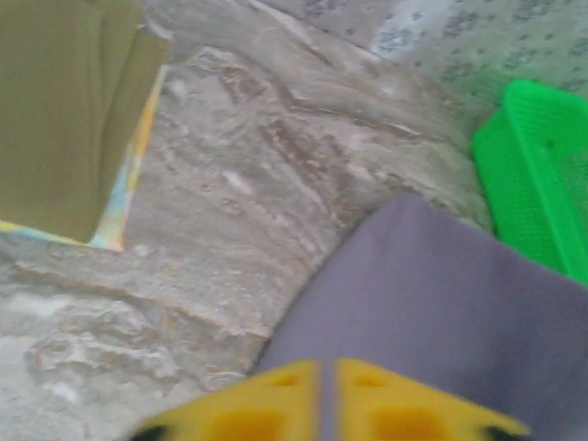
Q: I wonder if the surface at (471, 332) is further away from the camera than the surface at (511, 94). Answer yes or no.
A: No
Q: Tell me the distance from the camera to the surface at (539, 107). (in inches) Answer in a sentence.
A: It's about 24.9 inches away.
Q: How far is the surface at (138, 79) from the surface at (409, 212)? (in inches) Tell me briefly.
A: About 11.9 inches apart.
Q: Please give distance of the surface at (38, 35) from the surface at (153, 249). (in inches) Tell me briefly.
A: About 7.1 inches, straight-line.
Q: From this vantage point, how far off is the surface at (409, 212)? (in inches) Answer in a sentence.
A: It's roughly 19.2 inches from the lens.
